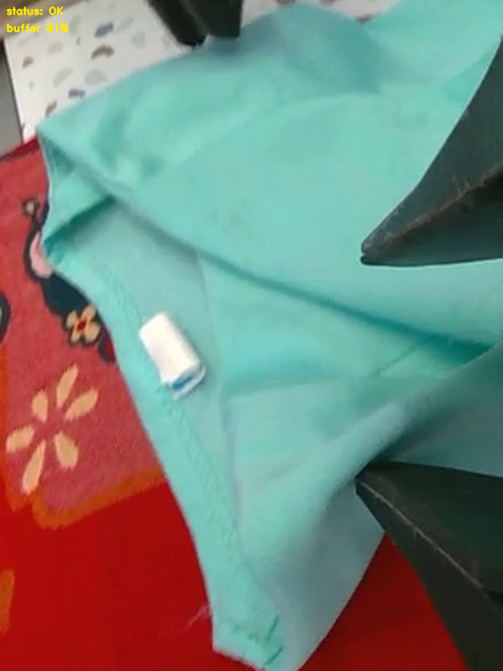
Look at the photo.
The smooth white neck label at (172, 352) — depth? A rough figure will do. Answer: about 8 inches
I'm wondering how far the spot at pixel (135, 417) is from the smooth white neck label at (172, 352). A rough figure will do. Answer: about 1 inch
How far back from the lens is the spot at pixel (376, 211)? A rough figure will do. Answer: about 9 inches
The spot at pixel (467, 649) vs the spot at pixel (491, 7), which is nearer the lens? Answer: the spot at pixel (467, 649)
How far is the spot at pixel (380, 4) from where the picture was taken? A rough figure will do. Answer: about 13 inches
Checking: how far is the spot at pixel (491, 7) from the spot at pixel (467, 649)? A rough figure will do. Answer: about 11 inches
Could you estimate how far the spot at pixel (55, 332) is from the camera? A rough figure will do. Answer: about 10 inches
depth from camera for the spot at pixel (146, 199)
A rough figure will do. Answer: about 9 inches
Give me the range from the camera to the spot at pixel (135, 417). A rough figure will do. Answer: about 9 inches
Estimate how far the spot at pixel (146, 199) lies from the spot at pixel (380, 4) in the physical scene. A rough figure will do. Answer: about 7 inches
